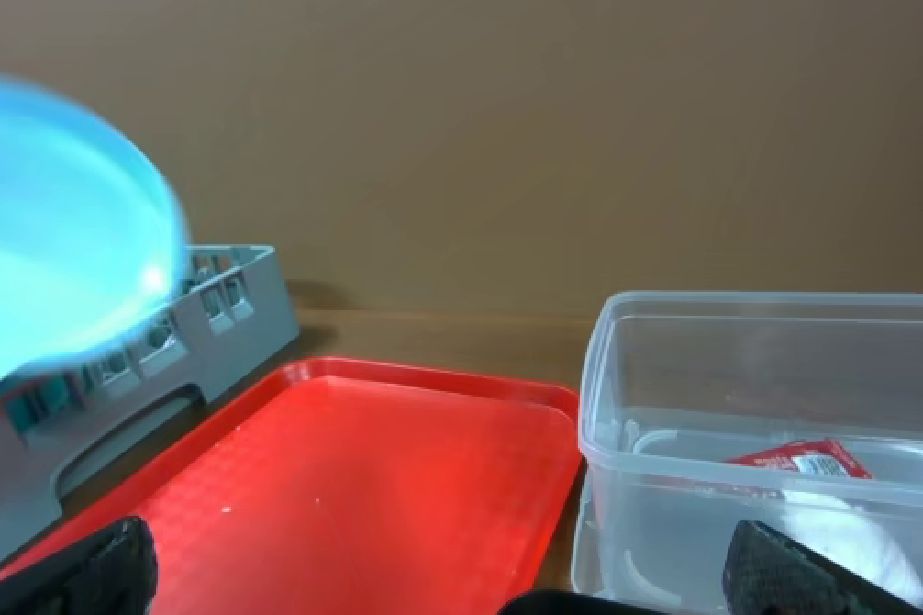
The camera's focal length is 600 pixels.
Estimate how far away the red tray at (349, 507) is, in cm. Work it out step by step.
Actual size: about 31.4 cm
Edge pixels: (87, 509), (560, 509)
Size in the image = 560 - 87 = 473 px
Distance from the camera = focal length * actual size / size in the image = 600 * 31.4 / 473 = 39.8 cm
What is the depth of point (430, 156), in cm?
59.9
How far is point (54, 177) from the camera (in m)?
0.338
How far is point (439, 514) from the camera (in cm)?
37.2
